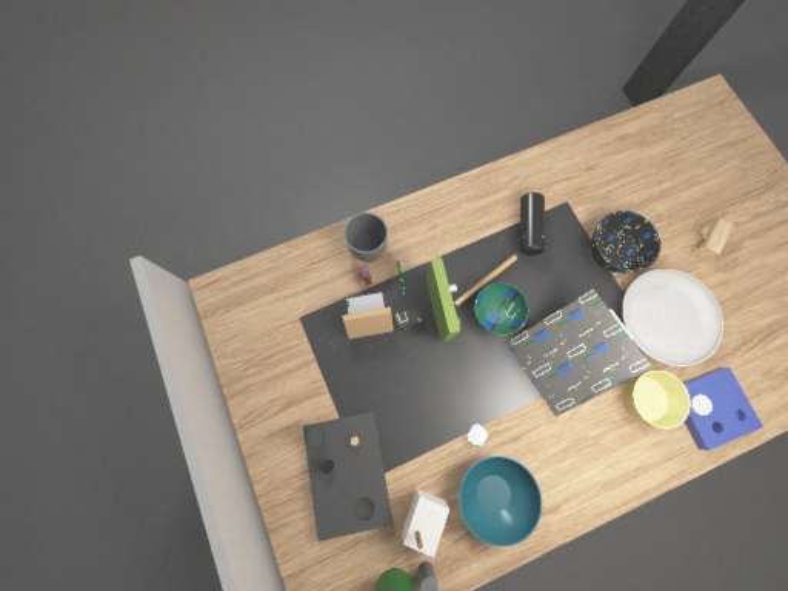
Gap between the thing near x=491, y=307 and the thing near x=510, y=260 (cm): 1.7
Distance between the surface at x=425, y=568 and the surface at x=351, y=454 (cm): 23.7
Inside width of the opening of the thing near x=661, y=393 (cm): 10.5
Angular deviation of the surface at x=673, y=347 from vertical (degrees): 88
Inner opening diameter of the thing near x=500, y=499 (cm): 14.6
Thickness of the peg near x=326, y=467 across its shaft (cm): 2.3
